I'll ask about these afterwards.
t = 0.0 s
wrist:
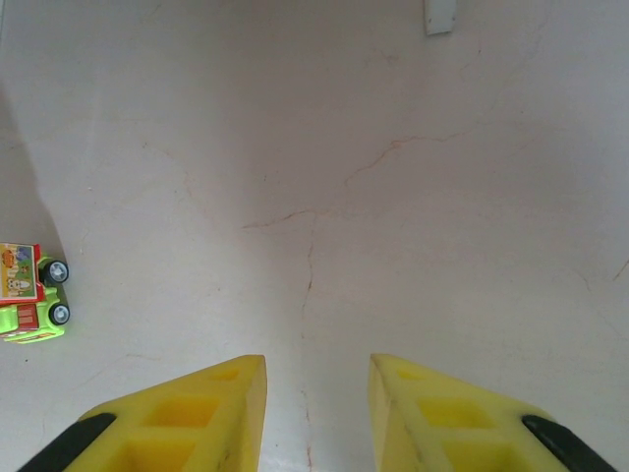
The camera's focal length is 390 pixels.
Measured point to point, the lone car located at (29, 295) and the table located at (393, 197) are 7.3 in apart.
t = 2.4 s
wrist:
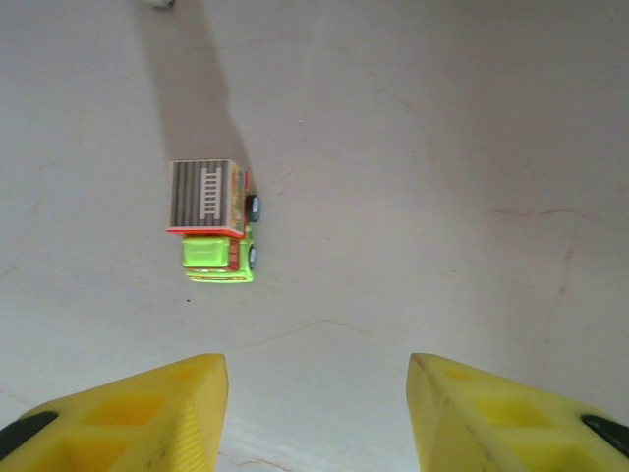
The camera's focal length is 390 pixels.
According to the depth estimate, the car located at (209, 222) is 5.9 in from the camera.
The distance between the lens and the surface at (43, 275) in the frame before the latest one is 8.0 in.
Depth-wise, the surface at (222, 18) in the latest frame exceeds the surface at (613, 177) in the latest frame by 1.2 in.
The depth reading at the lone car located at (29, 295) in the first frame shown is 7.5 in.
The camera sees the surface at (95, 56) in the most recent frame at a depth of 8.1 in.
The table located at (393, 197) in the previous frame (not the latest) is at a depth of 6.8 in.
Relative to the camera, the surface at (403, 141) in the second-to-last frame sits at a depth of 6.9 in.
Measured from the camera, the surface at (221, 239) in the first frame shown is 7.6 in away.
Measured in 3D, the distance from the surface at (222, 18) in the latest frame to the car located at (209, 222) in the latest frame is 4.8 in.
